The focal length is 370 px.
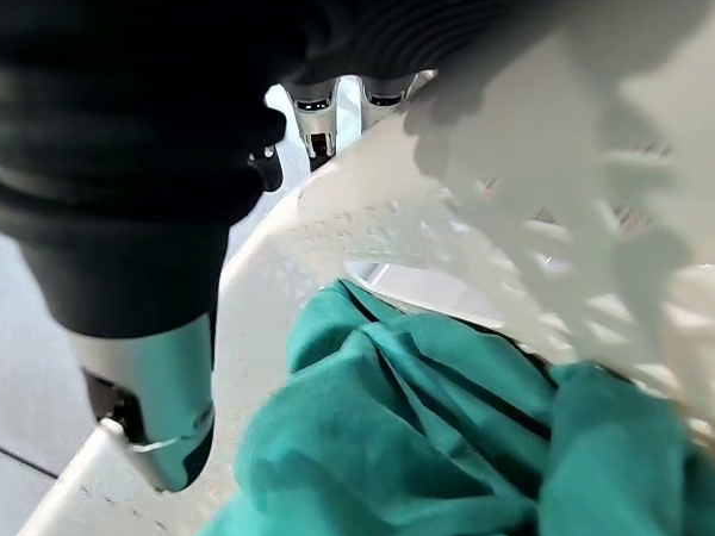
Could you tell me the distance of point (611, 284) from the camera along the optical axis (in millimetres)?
78

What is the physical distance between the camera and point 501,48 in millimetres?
69

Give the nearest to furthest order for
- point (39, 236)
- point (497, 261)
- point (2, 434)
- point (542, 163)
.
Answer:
point (39, 236)
point (542, 163)
point (497, 261)
point (2, 434)

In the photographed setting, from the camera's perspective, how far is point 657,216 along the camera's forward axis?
0.07 meters

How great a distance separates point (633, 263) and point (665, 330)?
15 millimetres

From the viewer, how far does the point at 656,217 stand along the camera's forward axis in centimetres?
6.7

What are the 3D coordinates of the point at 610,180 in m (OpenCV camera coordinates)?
(0.044, -0.015, 0.068)

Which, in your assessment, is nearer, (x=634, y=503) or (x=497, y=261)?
(x=634, y=503)

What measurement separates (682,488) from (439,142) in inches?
3.12

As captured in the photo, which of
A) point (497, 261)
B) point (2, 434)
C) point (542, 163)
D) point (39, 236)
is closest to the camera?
point (39, 236)

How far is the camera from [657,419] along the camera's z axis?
0.07 m

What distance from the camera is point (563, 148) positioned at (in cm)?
7.2

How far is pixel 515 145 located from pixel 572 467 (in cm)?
6.2

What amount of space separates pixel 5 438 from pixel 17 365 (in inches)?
3.70

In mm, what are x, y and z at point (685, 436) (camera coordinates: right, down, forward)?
(62, 32, 71)

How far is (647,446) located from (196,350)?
3.41 inches

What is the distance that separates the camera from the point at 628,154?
0.07m

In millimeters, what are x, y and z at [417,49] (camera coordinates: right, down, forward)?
(11, -39, 71)

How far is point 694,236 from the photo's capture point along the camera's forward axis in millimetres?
65

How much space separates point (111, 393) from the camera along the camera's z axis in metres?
0.07

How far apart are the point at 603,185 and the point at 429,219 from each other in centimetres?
4.2

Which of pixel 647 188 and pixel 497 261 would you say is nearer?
pixel 647 188

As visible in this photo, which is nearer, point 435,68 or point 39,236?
point 39,236
